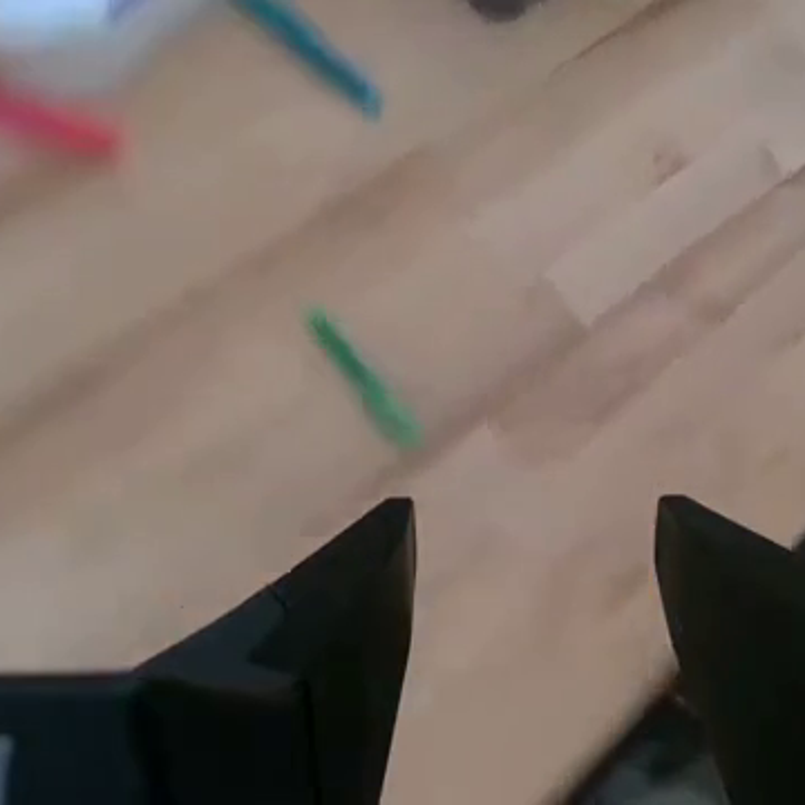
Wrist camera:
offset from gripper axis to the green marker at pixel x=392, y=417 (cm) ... 5 left and 8 down
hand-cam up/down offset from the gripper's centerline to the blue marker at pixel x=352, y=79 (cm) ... 9 up
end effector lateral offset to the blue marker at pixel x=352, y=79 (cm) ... 8 left
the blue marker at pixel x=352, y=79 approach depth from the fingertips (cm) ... 32
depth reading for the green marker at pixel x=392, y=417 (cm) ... 38
